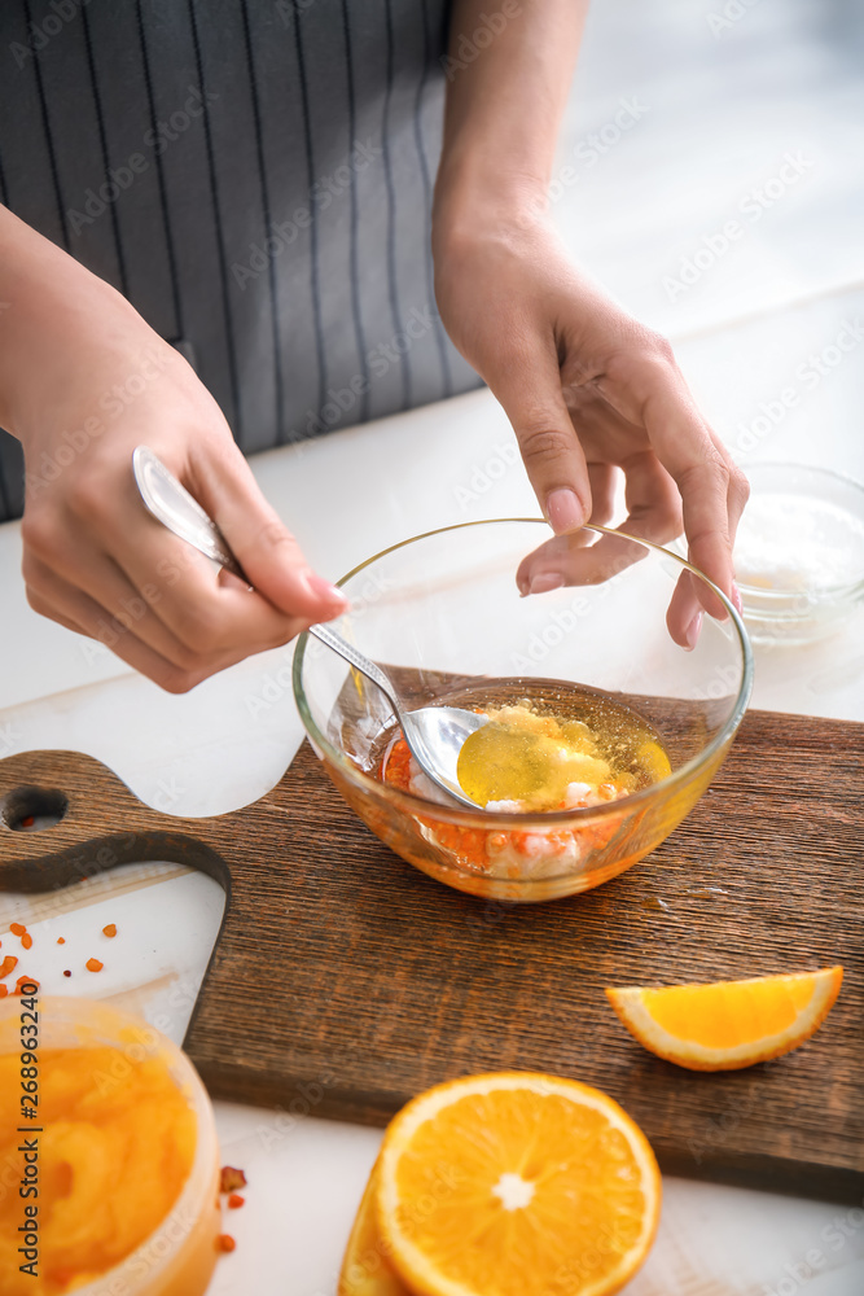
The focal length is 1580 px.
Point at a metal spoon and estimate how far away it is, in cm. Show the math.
Pixel: (415, 723)
Opposite edges: (132, 464), (477, 806)
Size in pixels = sqrt((477 - 132)^2 + (806 - 464)^2) = 486 px
Real size: about 15.1 cm
Distance from the camera = focal length * real size / size in pixels = 1580 * 15.1 / 486 = 49.1 cm
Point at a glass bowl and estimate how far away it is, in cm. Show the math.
Pixel: (512, 659)
Opposite edges: (294, 678), (741, 717)
Size in pixels = sqrt((741 - 294)^2 + (717 - 678)^2) = 449 px
Real size: about 15.1 cm
Distance from the camera = focal length * real size / size in pixels = 1580 * 15.1 / 449 = 53.1 cm
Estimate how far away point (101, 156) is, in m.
0.592
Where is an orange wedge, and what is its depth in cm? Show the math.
Pixel: (728, 1016)
Opposite edges: (627, 1027), (832, 1003)
Size in pixels = sqrt((832 - 627)^2 + (1027 - 1003)^2) = 206 px
Real size: about 5.7 cm
Distance from the camera = focal length * real size / size in pixels = 1580 * 5.7 / 206 = 43.7 cm
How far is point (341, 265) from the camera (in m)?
0.672
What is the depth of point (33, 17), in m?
0.549
